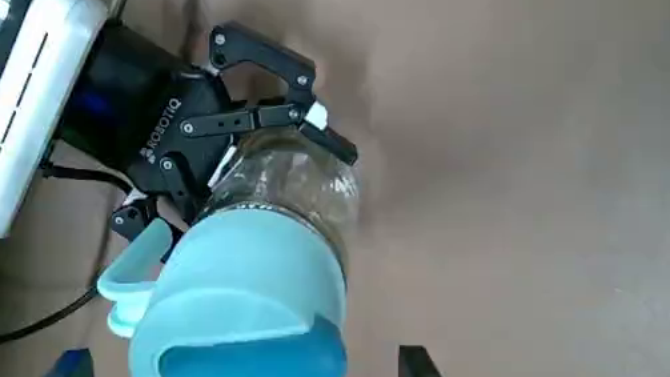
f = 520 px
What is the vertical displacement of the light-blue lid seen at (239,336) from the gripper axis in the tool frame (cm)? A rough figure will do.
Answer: up: 1
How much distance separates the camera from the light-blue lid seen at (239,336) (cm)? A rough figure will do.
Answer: 14
